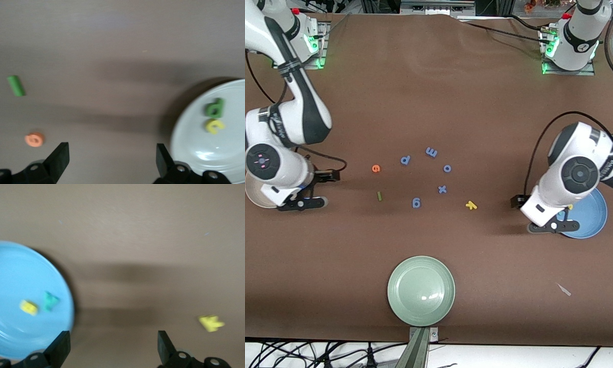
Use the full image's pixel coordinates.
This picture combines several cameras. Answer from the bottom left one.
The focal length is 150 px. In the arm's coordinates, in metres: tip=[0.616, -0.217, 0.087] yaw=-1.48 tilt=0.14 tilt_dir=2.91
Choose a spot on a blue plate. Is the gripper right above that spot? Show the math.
Blue plate: at (23, 272)
Where the gripper would land: (120, 301)
Gap right in the picture ~ -0.161 m
Gap up in the picture ~ 0.054 m
Picture right, in the arm's axes = (cos(yaw), sin(yaw)) = (cos(-1.48), sin(-1.48)) = (0.091, -0.996)
Picture up, in the arm's axes = (-sin(yaw), cos(yaw)) = (0.996, 0.091)
Move = gap right * picture right + gap up * picture up = -0.161 * (0.091, -0.996) + 0.054 * (0.996, 0.091) = (0.039, 0.165) m
Goal = tip + move = (0.616, -0.217) + (0.039, 0.165) = (0.655, -0.052) m
Distance to move = sqrt(0.039**2 + 0.165**2) = 0.170 m
Lined up (within 0.02 m)? 0.170 >= 0.02, so no
